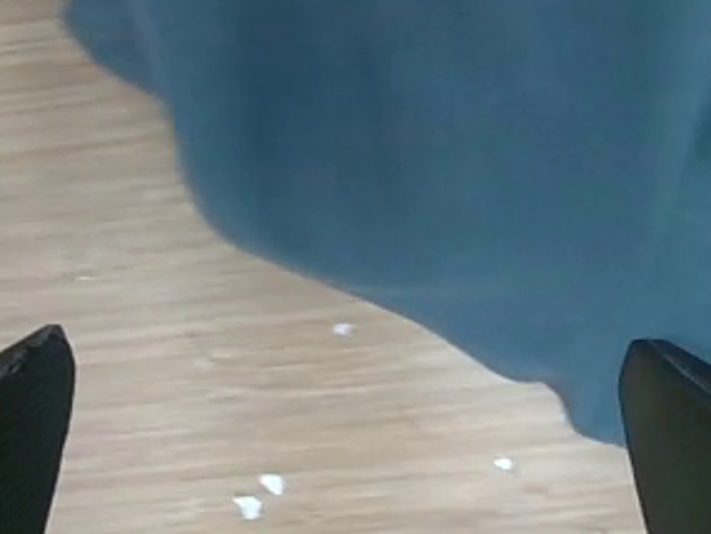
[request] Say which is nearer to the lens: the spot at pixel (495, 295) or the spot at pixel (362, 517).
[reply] the spot at pixel (495, 295)
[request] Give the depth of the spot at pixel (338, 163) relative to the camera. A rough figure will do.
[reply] 0.21 meters
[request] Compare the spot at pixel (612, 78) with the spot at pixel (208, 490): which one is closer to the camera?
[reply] the spot at pixel (612, 78)
